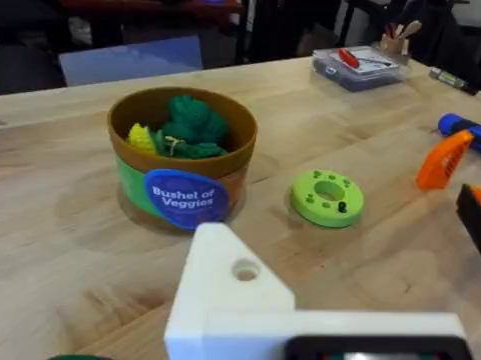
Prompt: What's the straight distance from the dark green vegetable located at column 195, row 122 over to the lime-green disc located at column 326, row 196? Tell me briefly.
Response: Roughly 17.9 cm.

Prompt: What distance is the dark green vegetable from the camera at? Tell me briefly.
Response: Approximately 36.7 cm.

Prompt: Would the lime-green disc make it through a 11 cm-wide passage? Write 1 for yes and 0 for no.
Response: 1

